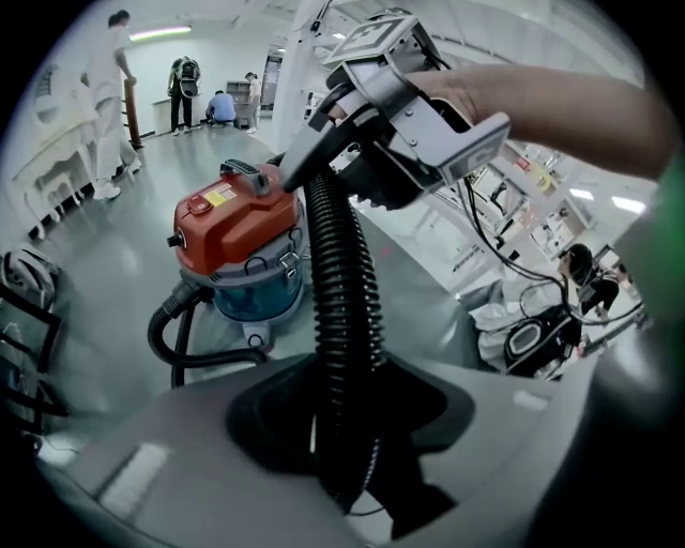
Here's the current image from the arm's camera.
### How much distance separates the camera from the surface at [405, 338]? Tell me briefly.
That's 65 centimeters.

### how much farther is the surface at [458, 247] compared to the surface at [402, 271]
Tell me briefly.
107 centimeters behind.

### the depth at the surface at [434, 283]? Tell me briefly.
The depth is 93 centimeters.

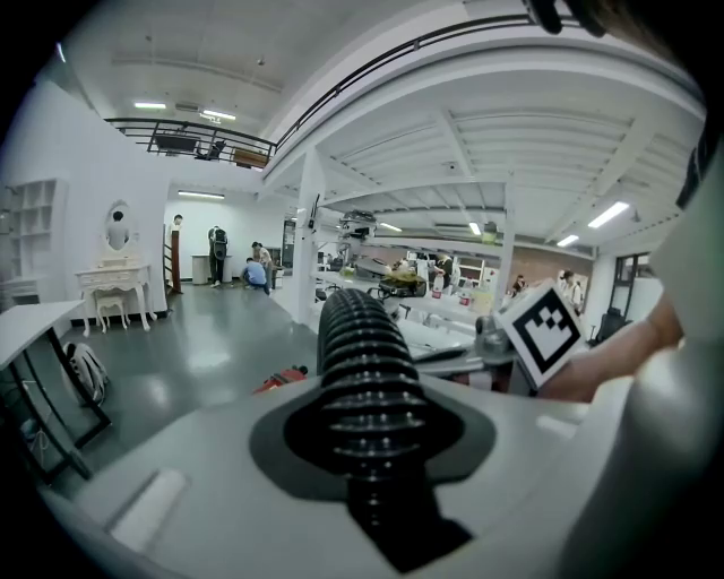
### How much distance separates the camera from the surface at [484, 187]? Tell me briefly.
That's 88 centimeters.

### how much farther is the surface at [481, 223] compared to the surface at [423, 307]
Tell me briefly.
305 centimeters behind.

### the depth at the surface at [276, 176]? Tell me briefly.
The depth is 280 centimeters.

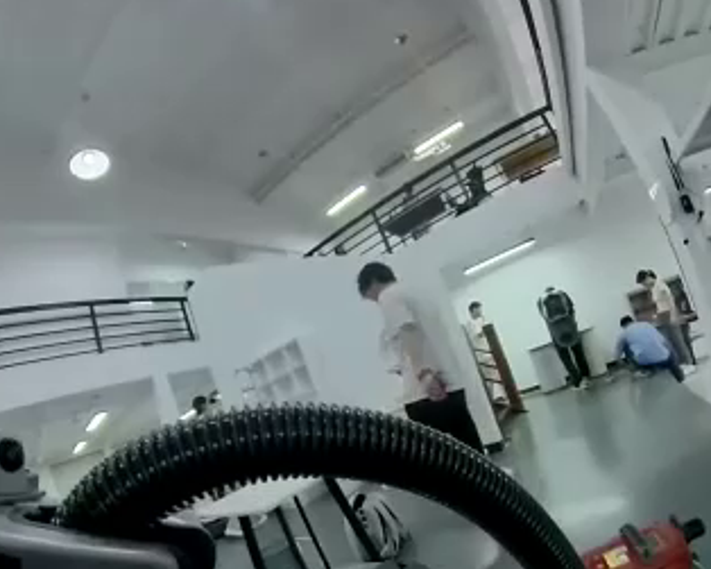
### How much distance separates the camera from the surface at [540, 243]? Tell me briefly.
That's 512 centimeters.

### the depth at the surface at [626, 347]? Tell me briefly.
The depth is 324 centimeters.

